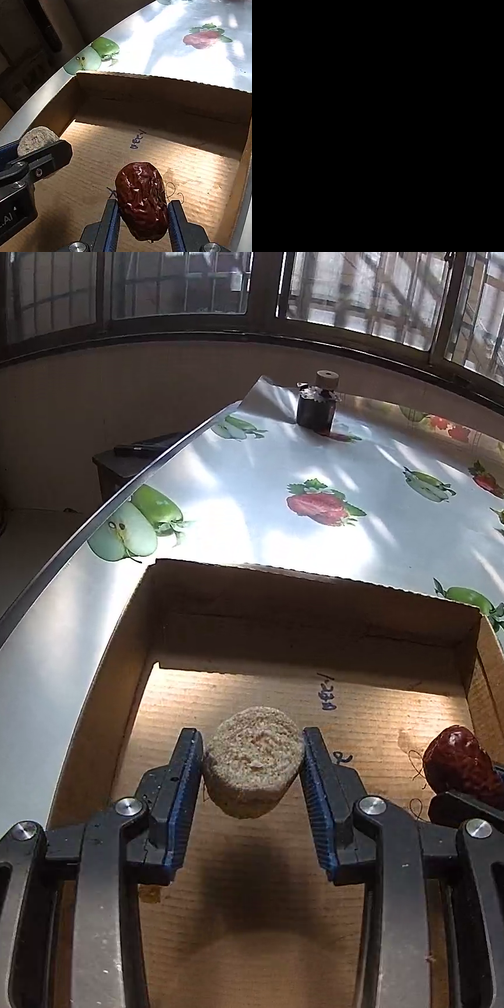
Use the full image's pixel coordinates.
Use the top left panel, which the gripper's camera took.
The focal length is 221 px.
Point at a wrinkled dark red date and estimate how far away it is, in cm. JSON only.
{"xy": [142, 210], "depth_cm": 10.8}
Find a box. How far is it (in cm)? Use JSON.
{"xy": [166, 85], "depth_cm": 19.9}
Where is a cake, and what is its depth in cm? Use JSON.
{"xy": [37, 139], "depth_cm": 15.0}
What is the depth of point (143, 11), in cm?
36.0
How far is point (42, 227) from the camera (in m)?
0.179
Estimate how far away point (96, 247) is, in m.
0.080
